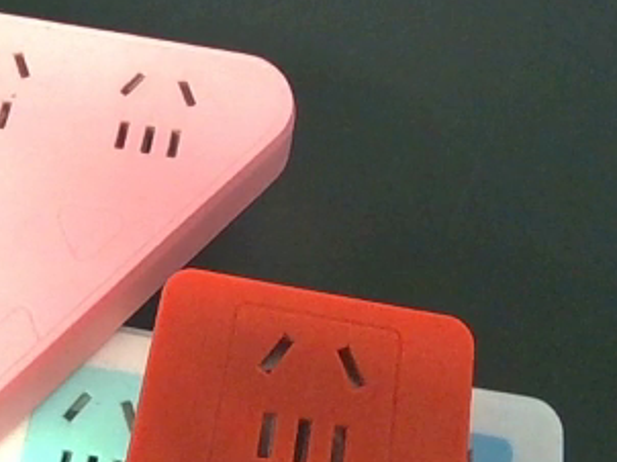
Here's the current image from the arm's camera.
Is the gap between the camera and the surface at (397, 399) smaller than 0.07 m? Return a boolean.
False
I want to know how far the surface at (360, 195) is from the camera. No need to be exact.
~25 cm
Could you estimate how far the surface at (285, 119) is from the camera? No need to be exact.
~19 cm
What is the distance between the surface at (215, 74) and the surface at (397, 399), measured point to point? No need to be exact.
~9 cm
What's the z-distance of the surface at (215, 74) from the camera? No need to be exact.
~19 cm
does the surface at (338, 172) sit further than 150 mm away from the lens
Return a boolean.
True
